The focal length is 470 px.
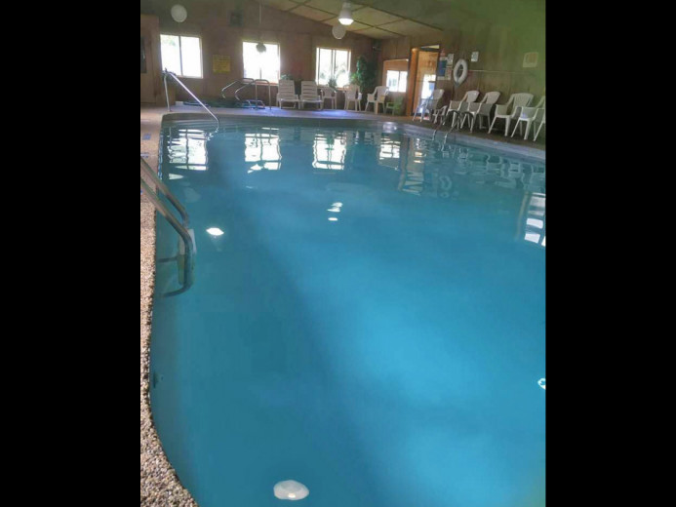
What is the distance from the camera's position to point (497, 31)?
7.58 metres

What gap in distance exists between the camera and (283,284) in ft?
7.10

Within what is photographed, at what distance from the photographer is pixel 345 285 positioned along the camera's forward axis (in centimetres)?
221

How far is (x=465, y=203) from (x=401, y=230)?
0.95m

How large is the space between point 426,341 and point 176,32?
9838 millimetres

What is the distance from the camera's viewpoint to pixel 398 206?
11.3ft

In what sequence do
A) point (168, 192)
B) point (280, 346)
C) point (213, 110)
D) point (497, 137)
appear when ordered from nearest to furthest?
1. point (280, 346)
2. point (168, 192)
3. point (497, 137)
4. point (213, 110)

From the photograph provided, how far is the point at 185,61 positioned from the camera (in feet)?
32.2

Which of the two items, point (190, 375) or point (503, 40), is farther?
point (503, 40)

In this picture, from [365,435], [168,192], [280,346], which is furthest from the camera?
[168,192]

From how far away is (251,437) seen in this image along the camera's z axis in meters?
1.24

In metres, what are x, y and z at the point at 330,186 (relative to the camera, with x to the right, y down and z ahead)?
(-0.06, -0.56, 3.88)

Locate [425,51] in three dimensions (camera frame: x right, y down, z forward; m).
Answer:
(1.82, -4.21, 9.67)

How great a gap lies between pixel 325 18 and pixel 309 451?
9.95 meters

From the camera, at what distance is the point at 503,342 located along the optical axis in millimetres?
1786

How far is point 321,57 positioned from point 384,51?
146 centimetres

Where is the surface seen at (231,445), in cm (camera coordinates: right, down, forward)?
(-27, 50, 121)

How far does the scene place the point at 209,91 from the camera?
10142 mm

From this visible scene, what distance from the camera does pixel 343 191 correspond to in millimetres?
3734

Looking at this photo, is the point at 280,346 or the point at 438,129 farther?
the point at 438,129

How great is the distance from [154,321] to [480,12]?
24.7 ft

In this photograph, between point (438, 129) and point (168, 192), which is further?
point (438, 129)

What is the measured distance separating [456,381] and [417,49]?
30.7 ft
